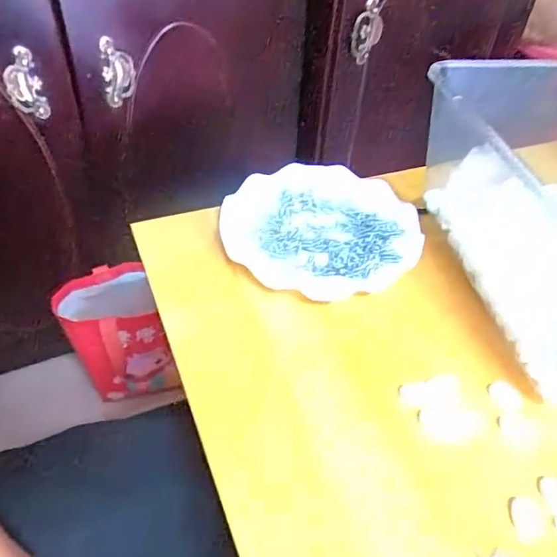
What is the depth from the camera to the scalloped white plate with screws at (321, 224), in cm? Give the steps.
Opposite edges: (218, 226), (424, 239)
Physical size across the view: about 19.8 cm
Size in pixels = sqrt((424 - 218)^2 + (239 - 226)^2) = 206 px
Focal length: about 510 px
Distance from the camera = focal length * physical size / size in pixels = 510 * 19.8 / 206 = 49.0 cm
